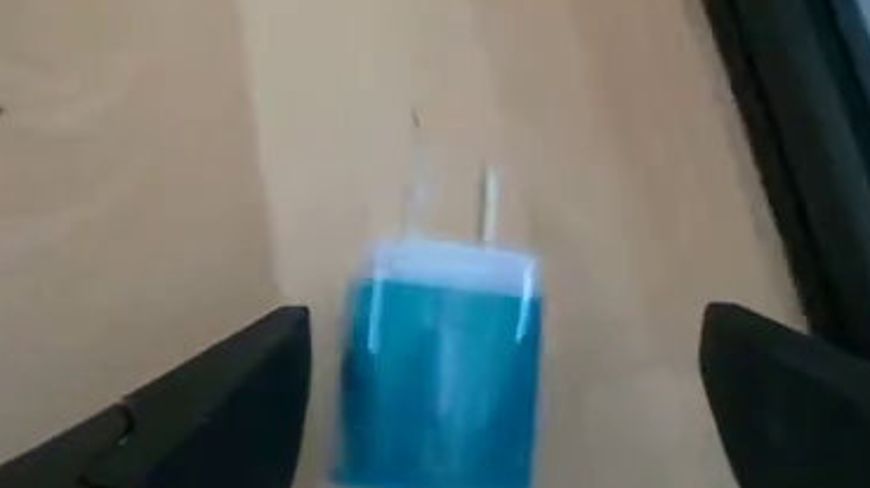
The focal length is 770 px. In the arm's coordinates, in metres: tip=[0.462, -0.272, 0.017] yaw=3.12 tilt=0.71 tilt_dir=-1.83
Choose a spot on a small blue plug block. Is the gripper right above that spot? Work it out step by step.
Small blue plug block: pixel (442, 385)
Where the gripper would land: (519, 339)
Gap right in the image ~ -0.012 m
Gap up in the image ~ -0.006 m
Image right, in the arm's axes = (cos(yaw), sin(yaw)) = (cos(3.12), sin(3.12)) = (-1.000, 0.022)
Image up, in the arm's axes = (-sin(yaw), cos(yaw)) = (-0.022, -1.000)
Move = gap right * image right + gap up * image up = -0.012 * (-1.000, 0.022) + (-0.006) * (-0.022, -1.000) = (0.012, 0.006) m
New position = tip + move = (0.462, -0.272) + (0.012, 0.006) = (0.474, -0.266) m
Length of the move = sqrt(0.012**2 + 0.006**2) = 0.013 m
Lined up (within 0.02 m)? 0.013 < 0.02, so yes
